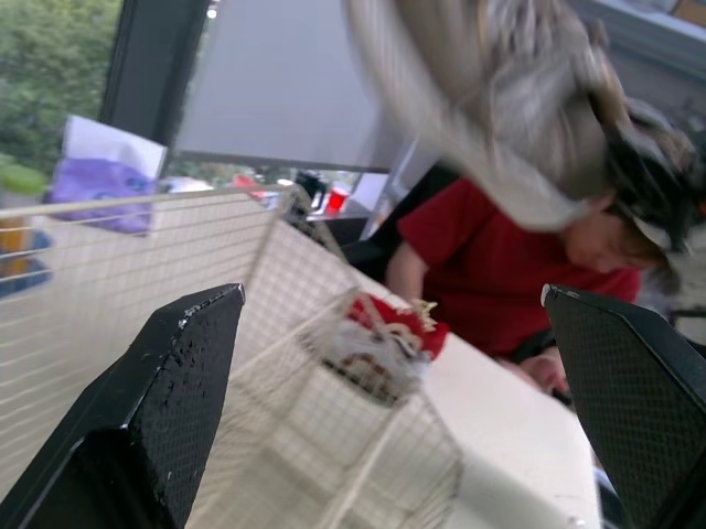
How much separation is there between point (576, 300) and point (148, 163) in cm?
59.0

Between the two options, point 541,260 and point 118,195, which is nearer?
point 118,195

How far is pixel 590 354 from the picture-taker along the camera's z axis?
84 mm

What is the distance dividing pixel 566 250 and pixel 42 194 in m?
0.802

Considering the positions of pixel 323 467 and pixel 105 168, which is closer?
pixel 323 467

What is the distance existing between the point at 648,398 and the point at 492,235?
2.762 ft

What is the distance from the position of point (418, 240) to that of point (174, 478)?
2.897ft

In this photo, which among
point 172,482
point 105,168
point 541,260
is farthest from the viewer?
point 541,260

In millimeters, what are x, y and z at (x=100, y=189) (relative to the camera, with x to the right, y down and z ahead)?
(-320, -94, 541)

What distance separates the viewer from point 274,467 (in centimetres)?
36.7

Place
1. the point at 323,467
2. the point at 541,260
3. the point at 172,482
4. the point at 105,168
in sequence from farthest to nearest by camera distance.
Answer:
the point at 541,260 > the point at 105,168 > the point at 323,467 > the point at 172,482

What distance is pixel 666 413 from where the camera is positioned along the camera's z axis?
63mm

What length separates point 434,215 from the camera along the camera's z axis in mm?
923

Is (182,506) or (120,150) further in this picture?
(120,150)

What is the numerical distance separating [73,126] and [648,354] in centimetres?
64.7

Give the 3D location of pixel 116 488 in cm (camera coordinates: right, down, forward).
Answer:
(-3.2, 3.0, 5.8)

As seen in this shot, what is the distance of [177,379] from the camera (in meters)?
0.067

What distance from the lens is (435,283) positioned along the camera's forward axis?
0.957 metres

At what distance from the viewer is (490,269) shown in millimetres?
884

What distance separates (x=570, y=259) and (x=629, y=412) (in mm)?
828

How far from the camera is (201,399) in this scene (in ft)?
0.251

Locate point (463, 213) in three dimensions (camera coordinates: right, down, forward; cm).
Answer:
(22.1, -10.4, 89.5)

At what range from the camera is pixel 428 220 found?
0.926 meters
